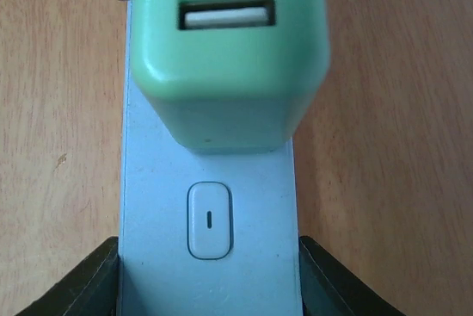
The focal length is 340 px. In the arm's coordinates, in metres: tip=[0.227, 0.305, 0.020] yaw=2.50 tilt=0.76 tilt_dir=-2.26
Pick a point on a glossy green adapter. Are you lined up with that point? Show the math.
Glossy green adapter: pixel (230, 43)
Spot straight below the gripper: (208, 255)
Error right in the picture ~ 0.000 m
Error up in the picture ~ 0.027 m
Picture right, in the arm's axes = (cos(yaw), sin(yaw)) = (cos(2.50), sin(2.50)) = (-0.801, 0.598)
Picture up, in the arm's axes = (-sin(yaw), cos(yaw)) = (-0.598, -0.801)
Move = error right * picture right + error up * picture up = 0.000 * (-0.801, 0.598) + 0.027 * (-0.598, -0.801) = (-0.016, -0.022) m
New position = tip + move = (0.227, 0.305) + (-0.016, -0.022) = (0.211, 0.283) m
Distance to move = sqrt((-0.016)**2 + (-0.022)**2) = 0.027 m
Lined up (within 0.02 m)? 0.027 >= 0.02, so no
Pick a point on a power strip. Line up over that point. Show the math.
Power strip: pixel (240, 297)
Spot straight below the gripper: (208, 255)
Error right in the picture ~ 0.007 m
Error up in the picture ~ -0.009 m
Picture right, in the arm's axes = (cos(yaw), sin(yaw)) = (cos(2.50), sin(2.50)) = (-0.801, 0.598)
Picture up, in the arm's axes = (-sin(yaw), cos(yaw)) = (-0.598, -0.801)
Move = error right * picture right + error up * picture up = 0.007 * (-0.801, 0.598) + (-0.009) * (-0.598, -0.801) = (0.000, 0.011) m
New position = tip + move = (0.227, 0.305) + (0.000, 0.011) = (0.227, 0.316) m
Distance to move = sqrt(0.000**2 + 0.011**2) = 0.011 m
Lined up before moving (within 0.02 m)? 0.011 < 0.02, so yes
